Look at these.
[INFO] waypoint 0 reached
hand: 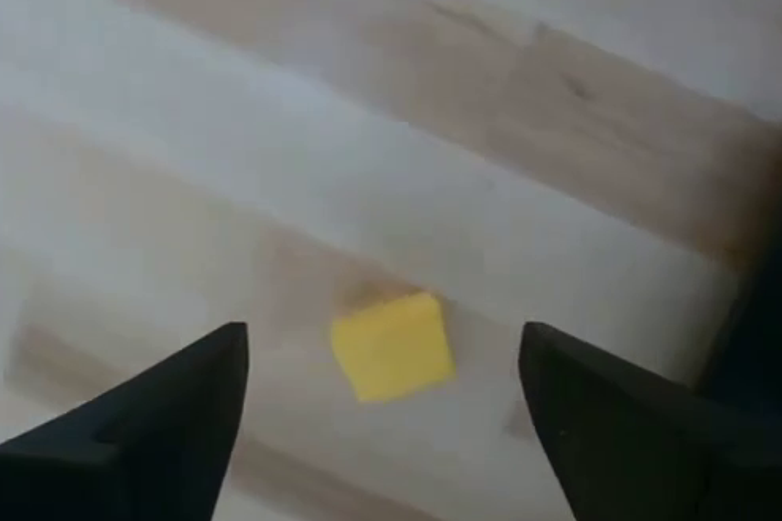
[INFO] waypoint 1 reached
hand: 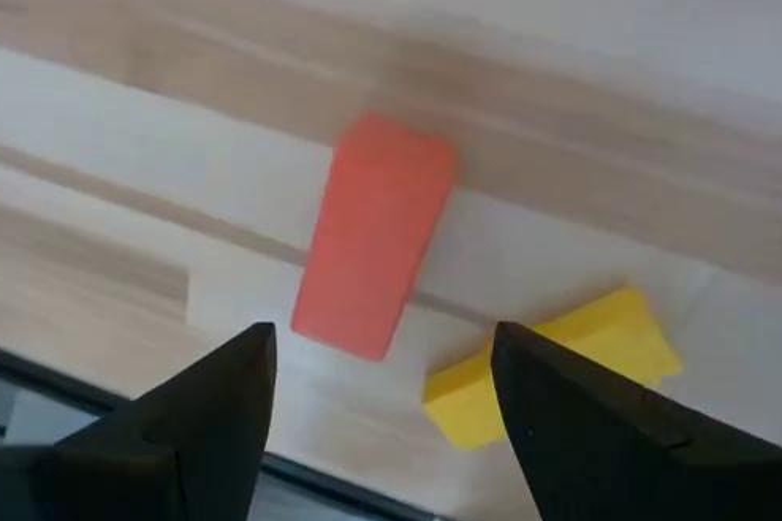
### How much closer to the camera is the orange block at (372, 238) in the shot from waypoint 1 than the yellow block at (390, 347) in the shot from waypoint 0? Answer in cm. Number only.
2.4

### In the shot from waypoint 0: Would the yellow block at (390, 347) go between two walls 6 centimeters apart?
yes

